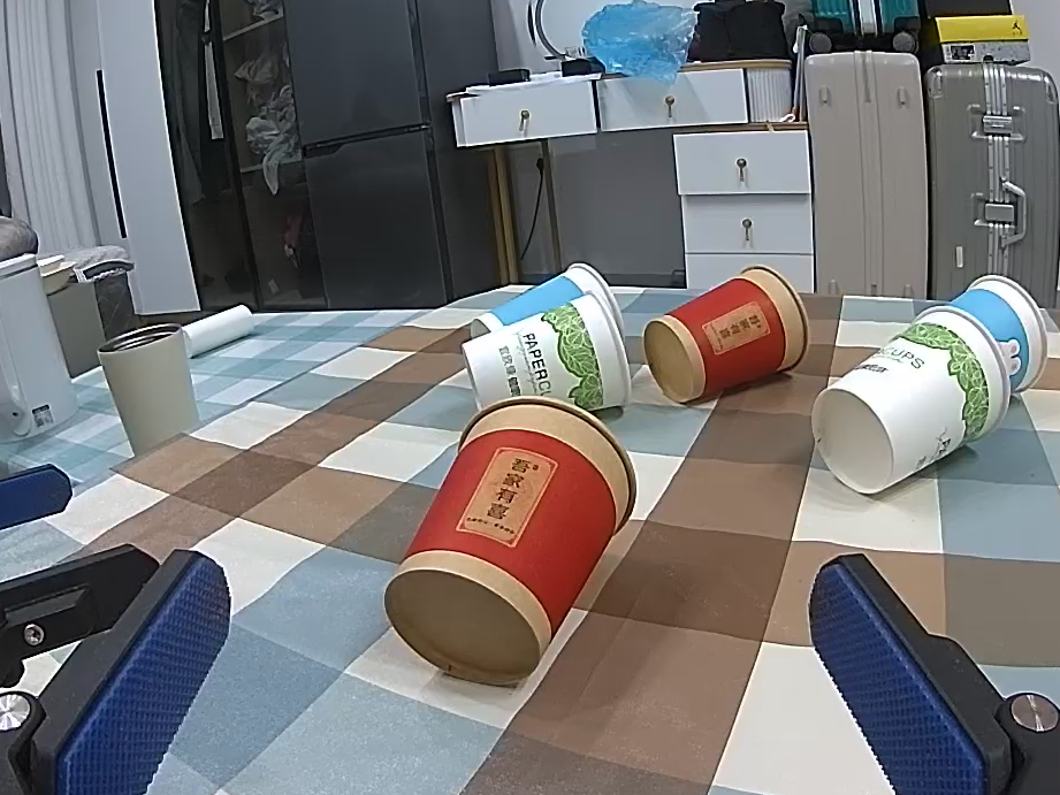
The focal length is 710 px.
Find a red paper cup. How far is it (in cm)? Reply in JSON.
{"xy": [534, 494], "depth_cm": 22.4}
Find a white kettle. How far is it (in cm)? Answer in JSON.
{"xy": [10, 348], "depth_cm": 75.5}
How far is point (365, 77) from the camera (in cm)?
241.7
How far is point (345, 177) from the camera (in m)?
2.620
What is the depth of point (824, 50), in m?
1.606
